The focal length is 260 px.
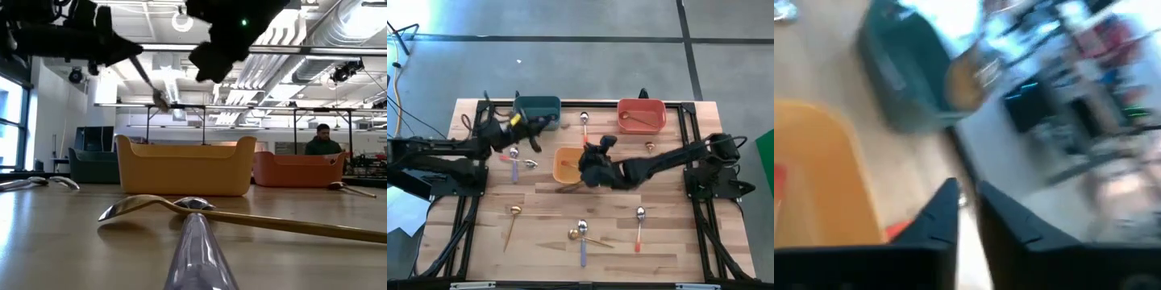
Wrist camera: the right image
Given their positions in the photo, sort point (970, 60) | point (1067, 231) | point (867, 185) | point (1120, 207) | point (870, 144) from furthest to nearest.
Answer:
1. point (1120, 207)
2. point (1067, 231)
3. point (970, 60)
4. point (870, 144)
5. point (867, 185)

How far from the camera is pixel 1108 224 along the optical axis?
12.775 feet

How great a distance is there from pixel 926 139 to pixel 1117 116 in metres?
2.993

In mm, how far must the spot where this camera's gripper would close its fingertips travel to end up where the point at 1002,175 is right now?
2233

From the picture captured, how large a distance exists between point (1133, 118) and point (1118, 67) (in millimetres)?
590

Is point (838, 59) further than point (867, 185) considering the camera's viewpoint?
Yes

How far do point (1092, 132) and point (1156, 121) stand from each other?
0.722 m

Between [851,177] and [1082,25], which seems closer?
[851,177]

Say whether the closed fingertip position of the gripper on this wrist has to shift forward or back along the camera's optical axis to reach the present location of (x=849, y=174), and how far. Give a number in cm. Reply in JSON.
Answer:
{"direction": "forward", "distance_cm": 10.0}

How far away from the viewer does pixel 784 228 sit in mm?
210

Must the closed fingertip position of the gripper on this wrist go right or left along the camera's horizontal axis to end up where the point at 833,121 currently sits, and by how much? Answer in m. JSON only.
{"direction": "left", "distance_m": 0.115}

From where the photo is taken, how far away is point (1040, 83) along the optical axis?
277.0 centimetres

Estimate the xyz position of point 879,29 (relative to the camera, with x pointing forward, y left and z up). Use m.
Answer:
(0.389, 0.136, 0.178)

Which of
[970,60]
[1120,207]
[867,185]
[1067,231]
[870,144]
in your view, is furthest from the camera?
[1120,207]

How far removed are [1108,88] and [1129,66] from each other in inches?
12.16

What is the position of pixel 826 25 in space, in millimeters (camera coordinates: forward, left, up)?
(355, 203, 170)

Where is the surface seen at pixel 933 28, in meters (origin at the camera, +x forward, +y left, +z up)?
(0.446, 0.060, 0.202)

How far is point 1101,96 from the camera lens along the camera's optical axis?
9.514 ft

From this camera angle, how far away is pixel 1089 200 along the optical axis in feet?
12.208

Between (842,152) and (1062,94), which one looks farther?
(1062,94)

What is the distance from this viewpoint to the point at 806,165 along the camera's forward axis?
0.236 m

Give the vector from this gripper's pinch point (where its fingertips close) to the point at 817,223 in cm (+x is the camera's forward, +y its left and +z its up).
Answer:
(12.0, 14.2, -5.4)

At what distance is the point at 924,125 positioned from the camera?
363 mm

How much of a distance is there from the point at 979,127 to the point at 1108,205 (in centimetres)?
275.6

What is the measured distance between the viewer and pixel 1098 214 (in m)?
3.762

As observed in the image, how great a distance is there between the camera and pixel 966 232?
38.2cm

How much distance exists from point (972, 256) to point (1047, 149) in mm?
3249
